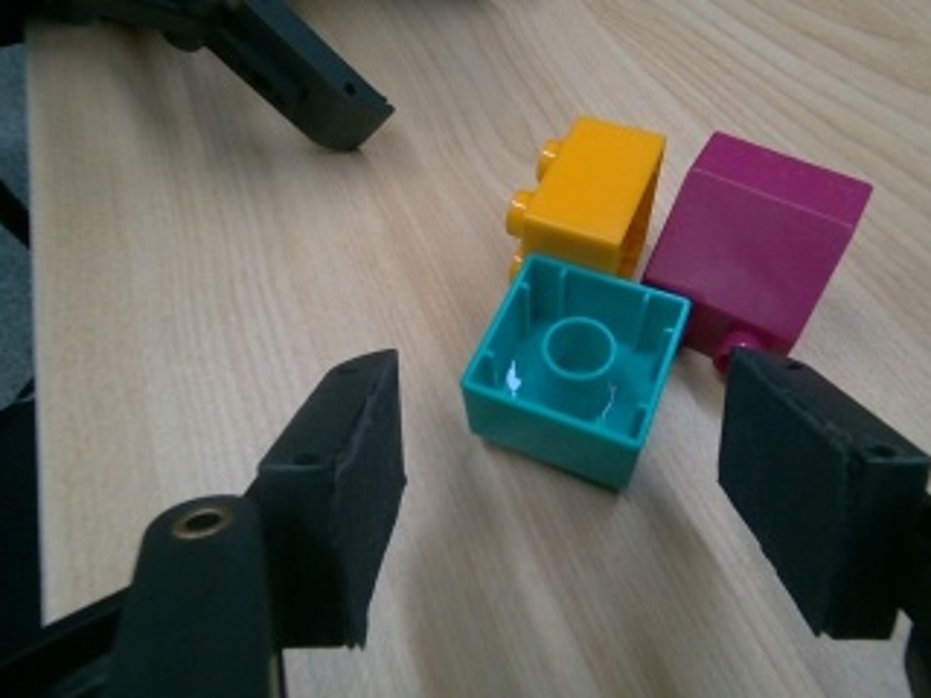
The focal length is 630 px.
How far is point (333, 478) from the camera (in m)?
0.065
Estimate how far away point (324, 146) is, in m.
0.174
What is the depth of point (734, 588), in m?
0.108
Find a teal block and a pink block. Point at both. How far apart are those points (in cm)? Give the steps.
Teal block: at (568, 364), depth ≈ 11.8 cm
Pink block: at (766, 210), depth ≈ 11.4 cm
Offset in the image plane ≈ 4.5 cm
Depth offset = 11.8 − 11.4 = 0.4 cm
Straight-line distance = √(offset in the image plane² + depth offset²) = √(4.5² + 0.4²) = 4.5 cm
